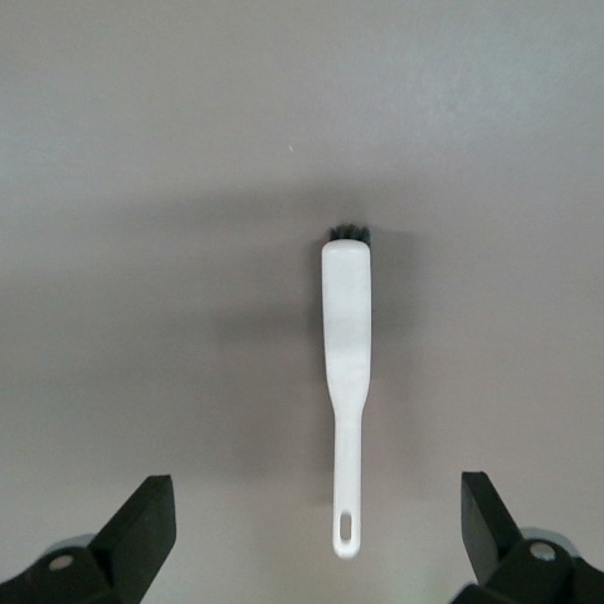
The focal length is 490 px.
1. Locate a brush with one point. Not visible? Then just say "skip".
[347, 378]
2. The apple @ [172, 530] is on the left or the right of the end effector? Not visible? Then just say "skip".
skip
